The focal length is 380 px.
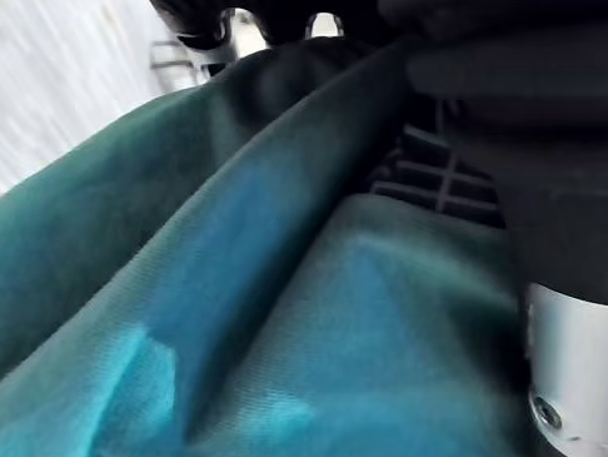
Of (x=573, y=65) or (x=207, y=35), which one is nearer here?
(x=573, y=65)

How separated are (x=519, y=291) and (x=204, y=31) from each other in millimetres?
100

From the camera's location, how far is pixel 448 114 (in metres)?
0.062

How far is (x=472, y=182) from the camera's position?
2.79 inches

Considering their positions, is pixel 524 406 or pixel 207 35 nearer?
pixel 524 406

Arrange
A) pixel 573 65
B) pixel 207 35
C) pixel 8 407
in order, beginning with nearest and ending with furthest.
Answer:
pixel 573 65, pixel 8 407, pixel 207 35

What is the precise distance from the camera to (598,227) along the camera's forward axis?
5.4 centimetres

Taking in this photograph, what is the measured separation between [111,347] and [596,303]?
8.1cm

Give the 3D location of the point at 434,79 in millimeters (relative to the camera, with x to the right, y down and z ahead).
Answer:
(21, -24, 59)

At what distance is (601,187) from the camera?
0.050m

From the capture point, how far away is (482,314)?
0.073 m

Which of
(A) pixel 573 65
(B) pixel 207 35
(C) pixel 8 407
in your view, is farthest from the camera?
(B) pixel 207 35

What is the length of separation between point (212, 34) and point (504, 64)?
8.1cm

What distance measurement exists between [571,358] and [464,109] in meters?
0.047

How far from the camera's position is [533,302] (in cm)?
6.7

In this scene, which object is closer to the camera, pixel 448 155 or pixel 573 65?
pixel 573 65

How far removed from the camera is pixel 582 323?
6.2 centimetres

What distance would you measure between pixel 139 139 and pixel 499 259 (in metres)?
0.086

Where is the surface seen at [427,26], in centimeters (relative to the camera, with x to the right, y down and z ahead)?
(1.9, -3.1, 5.6)

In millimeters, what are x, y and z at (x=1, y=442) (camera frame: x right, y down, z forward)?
(-49, 35, 65)

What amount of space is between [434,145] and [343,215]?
2.3 centimetres

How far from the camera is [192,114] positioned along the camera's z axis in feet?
0.298

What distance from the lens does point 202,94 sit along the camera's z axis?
0.092 meters
